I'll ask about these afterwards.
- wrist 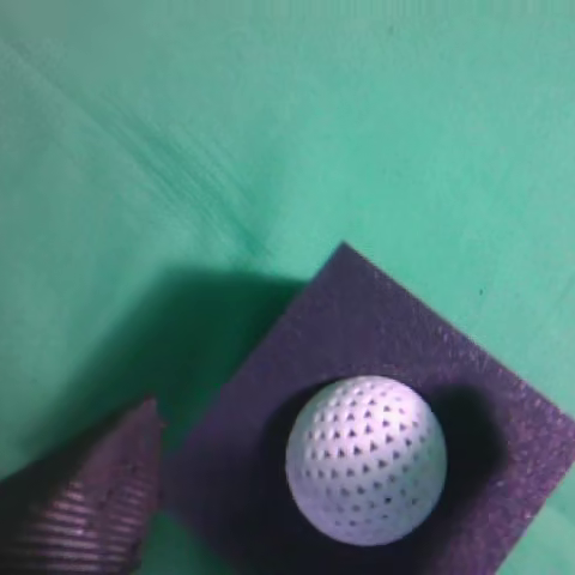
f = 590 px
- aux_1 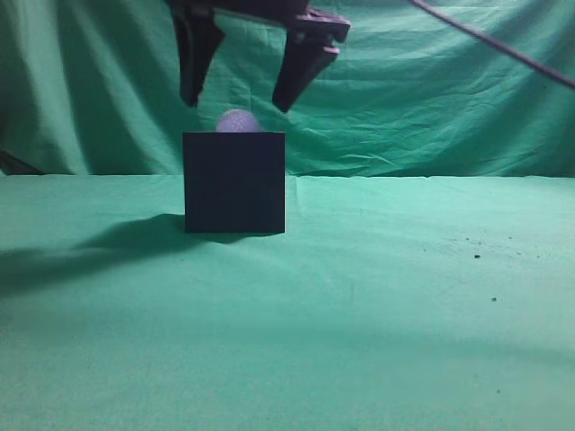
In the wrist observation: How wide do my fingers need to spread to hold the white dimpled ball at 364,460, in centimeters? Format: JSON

{"answer_cm": 4.0}

